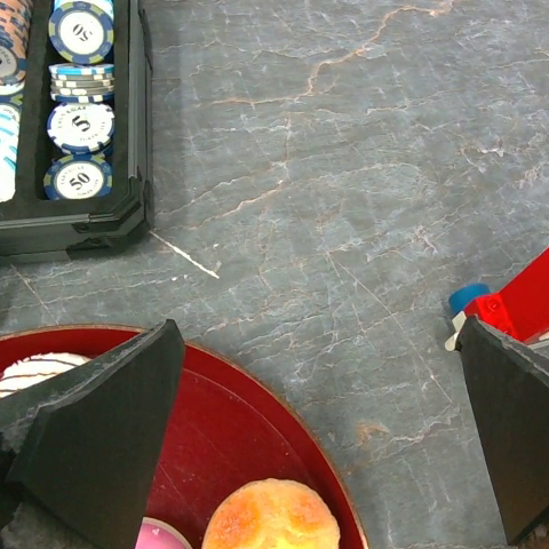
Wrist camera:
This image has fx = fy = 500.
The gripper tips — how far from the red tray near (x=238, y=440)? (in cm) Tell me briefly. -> 15.2 centimetres from the fingertips.
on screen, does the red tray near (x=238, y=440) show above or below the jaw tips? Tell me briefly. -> The red tray near (x=238, y=440) appears below the jaw tips in the image.
